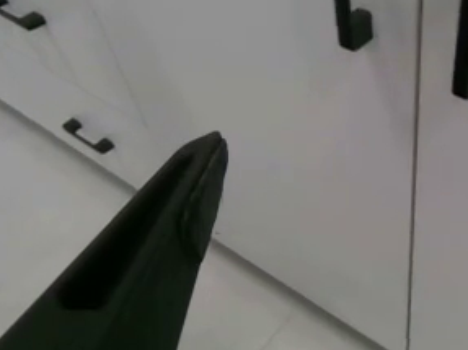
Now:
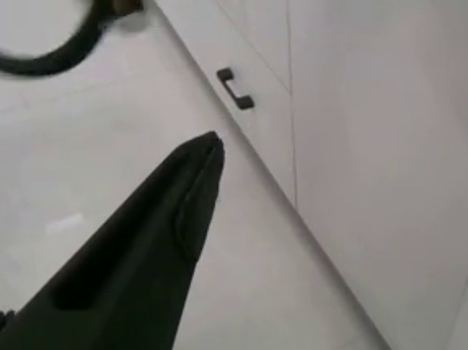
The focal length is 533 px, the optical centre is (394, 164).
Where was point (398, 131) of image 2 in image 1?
[253, 126]
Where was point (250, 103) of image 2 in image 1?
[109, 144]
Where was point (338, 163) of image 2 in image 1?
hidden
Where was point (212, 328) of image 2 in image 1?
out of view
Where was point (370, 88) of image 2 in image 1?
[216, 99]
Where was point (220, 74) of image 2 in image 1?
[67, 126]
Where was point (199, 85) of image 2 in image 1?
[49, 143]
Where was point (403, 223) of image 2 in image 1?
[288, 199]
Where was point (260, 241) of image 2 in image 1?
hidden
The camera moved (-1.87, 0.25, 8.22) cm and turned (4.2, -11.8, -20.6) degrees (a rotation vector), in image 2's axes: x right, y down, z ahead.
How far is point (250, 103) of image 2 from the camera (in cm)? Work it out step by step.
In image 1: (109, 144)
Lens distortion: small
Without the rotation = (109, 144) rotated by (-4.2, 11.8, 20.6) degrees = (253, 110)
Parallax in y = 110 − 103 = 7 px, too small to triangulate
Depth ≈ 78.6 cm
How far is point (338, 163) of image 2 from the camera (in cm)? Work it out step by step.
In image 1: hidden, so can't triangulate
Depth ≈ 57.1 cm
